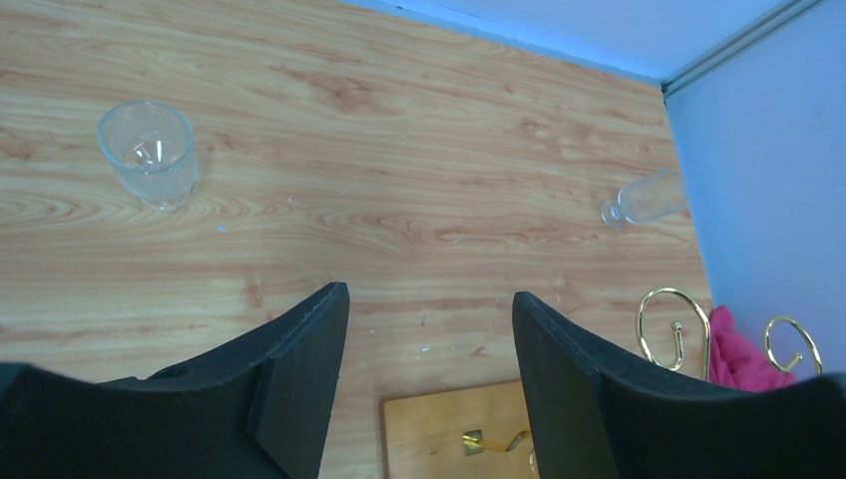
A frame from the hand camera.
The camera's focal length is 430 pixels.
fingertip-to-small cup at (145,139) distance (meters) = 0.393
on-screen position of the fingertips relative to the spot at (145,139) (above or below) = below
